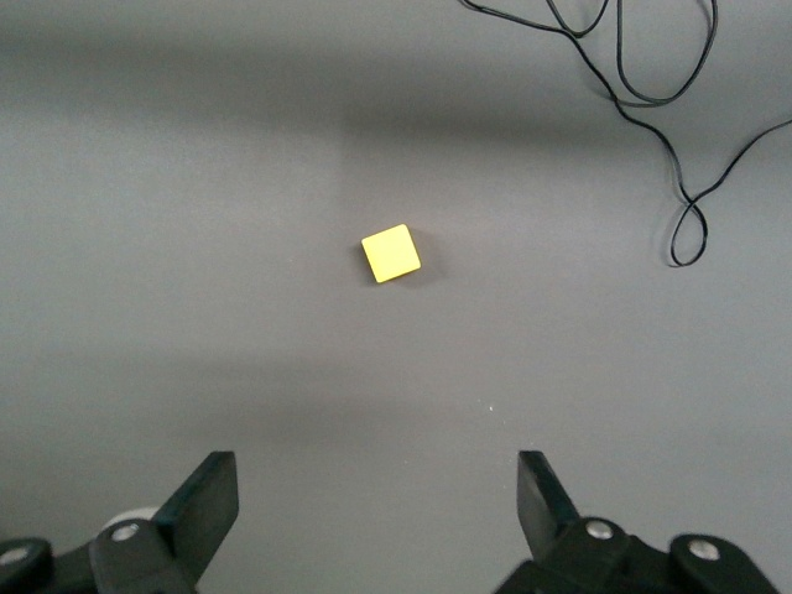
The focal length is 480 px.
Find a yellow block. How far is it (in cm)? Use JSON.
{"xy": [391, 254], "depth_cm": 51.4}
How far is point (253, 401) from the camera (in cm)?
59.3
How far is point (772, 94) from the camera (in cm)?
52.8
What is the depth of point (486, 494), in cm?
59.6
